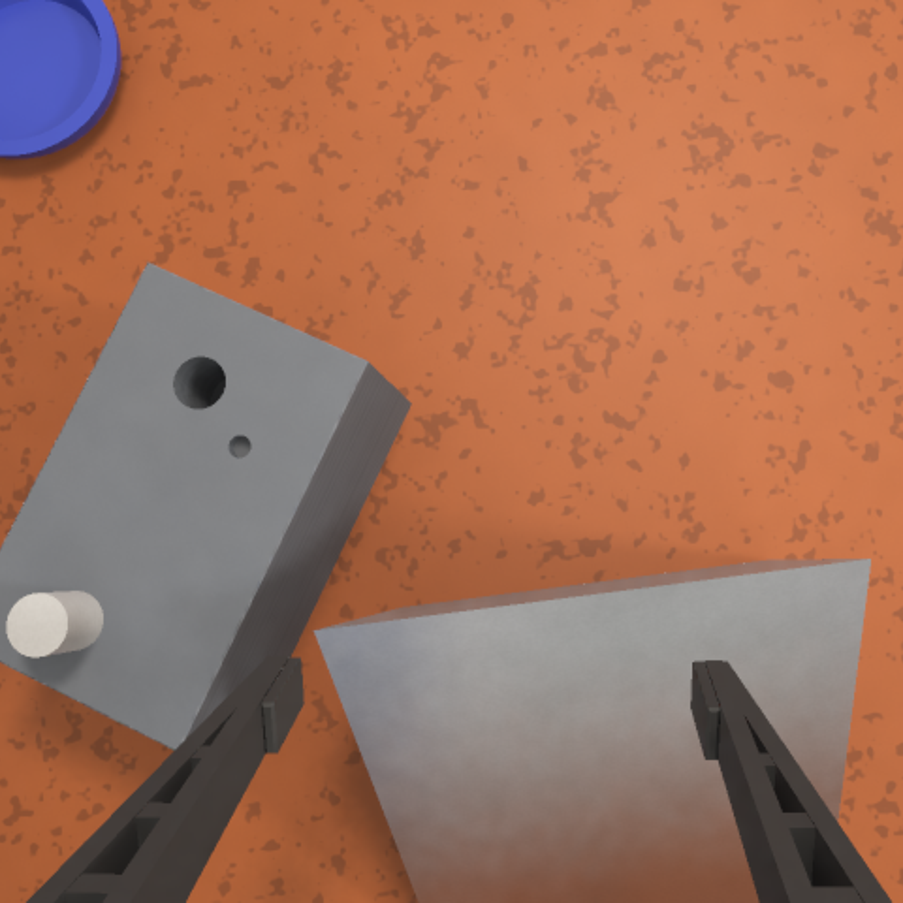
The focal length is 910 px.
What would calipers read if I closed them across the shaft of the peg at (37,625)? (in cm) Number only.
1.3
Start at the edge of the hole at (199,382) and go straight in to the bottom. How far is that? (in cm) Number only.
2.2
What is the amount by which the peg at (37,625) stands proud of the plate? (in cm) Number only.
1.4
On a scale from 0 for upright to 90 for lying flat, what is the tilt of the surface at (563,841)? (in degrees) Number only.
47
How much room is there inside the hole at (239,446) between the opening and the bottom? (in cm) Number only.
0.4
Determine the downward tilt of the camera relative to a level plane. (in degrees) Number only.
80
